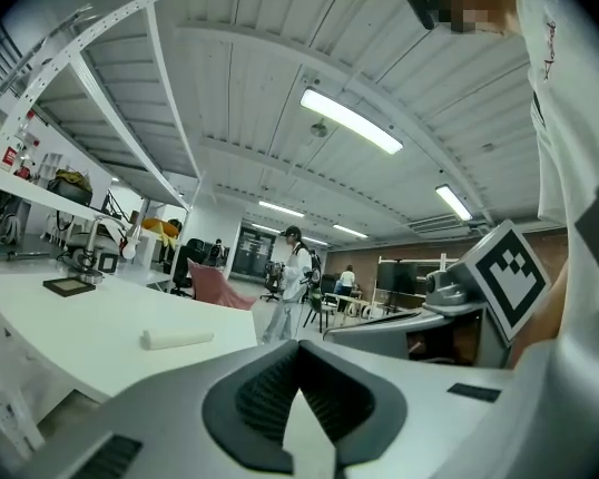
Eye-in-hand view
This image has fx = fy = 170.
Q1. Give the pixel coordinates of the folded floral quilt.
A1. No folded floral quilt in view

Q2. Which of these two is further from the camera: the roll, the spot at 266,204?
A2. The spot at 266,204

